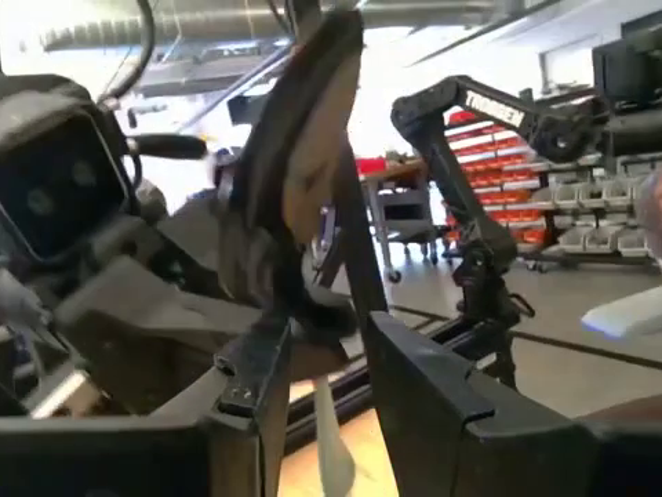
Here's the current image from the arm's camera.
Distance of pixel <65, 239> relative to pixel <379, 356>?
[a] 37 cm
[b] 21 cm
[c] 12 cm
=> c
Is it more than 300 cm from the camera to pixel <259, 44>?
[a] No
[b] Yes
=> b
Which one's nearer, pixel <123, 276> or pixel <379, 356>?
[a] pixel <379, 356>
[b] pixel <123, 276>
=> a
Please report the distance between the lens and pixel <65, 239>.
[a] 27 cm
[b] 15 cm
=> b
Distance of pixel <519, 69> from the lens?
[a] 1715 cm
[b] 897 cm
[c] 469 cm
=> c
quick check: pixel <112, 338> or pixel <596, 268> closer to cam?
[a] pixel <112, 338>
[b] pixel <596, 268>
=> a
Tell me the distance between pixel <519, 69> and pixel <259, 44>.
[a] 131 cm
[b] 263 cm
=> b
